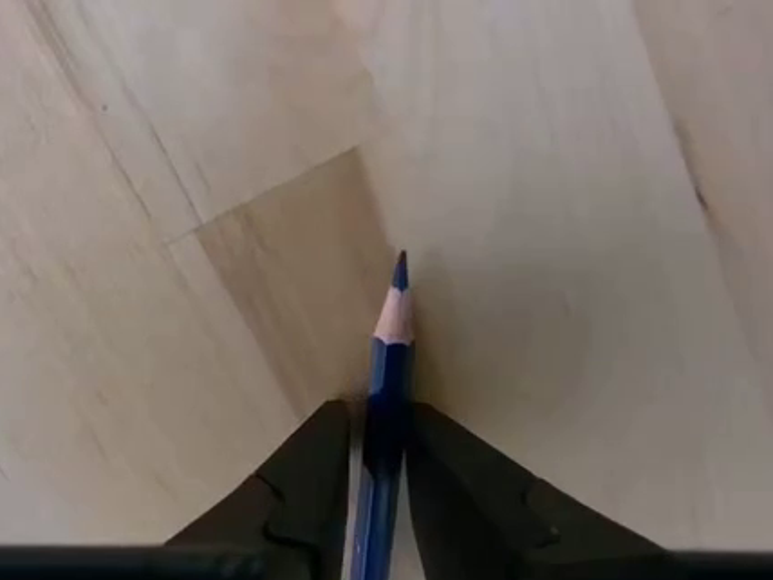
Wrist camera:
Lining up the fingers on the blue pencil at column 381, row 391 means moving them 0.2 cm to the left and 1.2 cm up.
From the viewpoint of this photo, the blue pencil at column 381, row 391 is 9.8 cm away.
